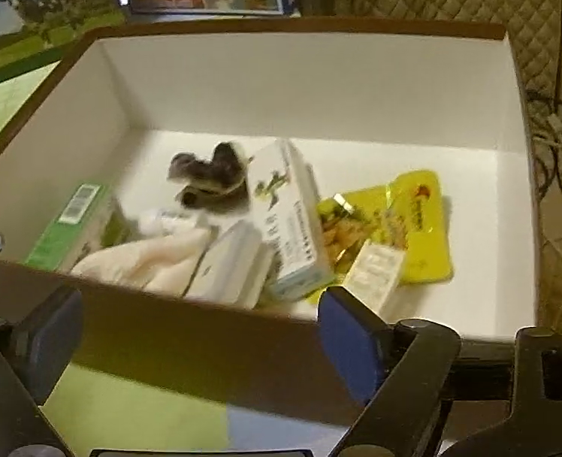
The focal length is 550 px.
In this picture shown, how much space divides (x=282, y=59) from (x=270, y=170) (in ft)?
0.29

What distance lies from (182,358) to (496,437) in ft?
0.80

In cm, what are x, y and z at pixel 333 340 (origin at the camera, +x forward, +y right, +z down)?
(12.3, 1.2, 2.5)

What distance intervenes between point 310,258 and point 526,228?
0.442ft

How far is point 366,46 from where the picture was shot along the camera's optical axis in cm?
39.4

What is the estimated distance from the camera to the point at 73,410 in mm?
339

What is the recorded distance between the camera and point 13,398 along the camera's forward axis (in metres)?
0.07

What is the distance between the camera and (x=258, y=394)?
30.6 centimetres

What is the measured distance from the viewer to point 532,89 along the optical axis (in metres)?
0.89

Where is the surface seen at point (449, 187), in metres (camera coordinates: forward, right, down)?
(0.423, 0.131, -0.029)

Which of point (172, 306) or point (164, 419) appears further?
point (164, 419)

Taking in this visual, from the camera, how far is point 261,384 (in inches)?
11.48

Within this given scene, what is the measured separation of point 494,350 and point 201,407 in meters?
0.27

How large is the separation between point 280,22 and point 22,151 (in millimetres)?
215

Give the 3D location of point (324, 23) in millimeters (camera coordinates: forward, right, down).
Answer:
(390, 34, -147)

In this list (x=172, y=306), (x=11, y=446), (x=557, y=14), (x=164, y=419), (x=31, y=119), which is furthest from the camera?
(x=557, y=14)

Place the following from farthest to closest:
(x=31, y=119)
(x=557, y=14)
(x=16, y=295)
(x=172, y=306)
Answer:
(x=557, y=14)
(x=31, y=119)
(x=16, y=295)
(x=172, y=306)

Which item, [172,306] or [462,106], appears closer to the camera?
[172,306]

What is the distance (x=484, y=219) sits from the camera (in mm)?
398

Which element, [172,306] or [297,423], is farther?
[297,423]

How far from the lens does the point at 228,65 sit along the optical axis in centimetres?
43.8

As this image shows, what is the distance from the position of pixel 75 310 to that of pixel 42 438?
5.7 cm

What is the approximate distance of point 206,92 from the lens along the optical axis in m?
0.46
